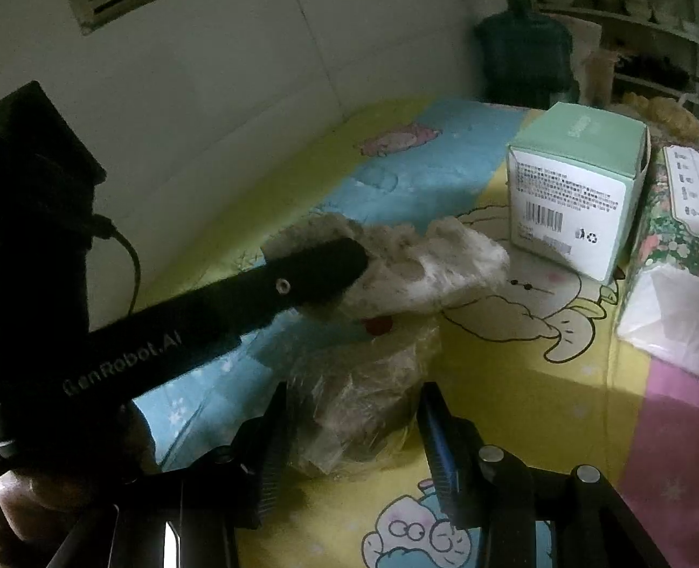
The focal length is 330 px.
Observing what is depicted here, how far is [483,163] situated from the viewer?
0.813ft

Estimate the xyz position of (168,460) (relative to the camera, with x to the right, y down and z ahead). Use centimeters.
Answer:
(-10.6, 10.0, 15.1)

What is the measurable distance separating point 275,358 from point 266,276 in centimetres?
9.1

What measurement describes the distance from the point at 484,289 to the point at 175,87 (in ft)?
1.092

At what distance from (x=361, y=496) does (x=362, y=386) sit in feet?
0.172

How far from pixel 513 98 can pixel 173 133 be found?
858 millimetres

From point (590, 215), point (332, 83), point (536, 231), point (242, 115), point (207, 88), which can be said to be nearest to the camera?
point (590, 215)

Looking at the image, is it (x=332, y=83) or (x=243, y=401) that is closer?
(x=243, y=401)

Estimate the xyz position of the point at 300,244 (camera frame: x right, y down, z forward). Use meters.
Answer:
(-0.019, -0.015, 0.125)

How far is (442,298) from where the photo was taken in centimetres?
11.8

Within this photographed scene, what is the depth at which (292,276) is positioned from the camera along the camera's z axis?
4.22 inches

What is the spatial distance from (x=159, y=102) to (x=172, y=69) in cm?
3.8

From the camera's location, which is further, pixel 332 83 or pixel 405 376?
pixel 332 83

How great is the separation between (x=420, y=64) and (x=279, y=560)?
718mm

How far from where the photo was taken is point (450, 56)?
609mm

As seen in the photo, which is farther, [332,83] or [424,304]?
[332,83]

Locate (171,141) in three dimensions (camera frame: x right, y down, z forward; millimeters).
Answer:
(-179, -145, 277)

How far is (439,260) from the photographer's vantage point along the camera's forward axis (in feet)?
0.403

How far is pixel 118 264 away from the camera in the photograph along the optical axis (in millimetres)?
279

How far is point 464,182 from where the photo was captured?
23.6 centimetres

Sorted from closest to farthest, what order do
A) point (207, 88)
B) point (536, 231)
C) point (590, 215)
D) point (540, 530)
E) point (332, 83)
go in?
point (540, 530)
point (590, 215)
point (536, 231)
point (207, 88)
point (332, 83)

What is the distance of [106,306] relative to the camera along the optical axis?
278 mm

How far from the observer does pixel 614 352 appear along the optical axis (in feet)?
0.373
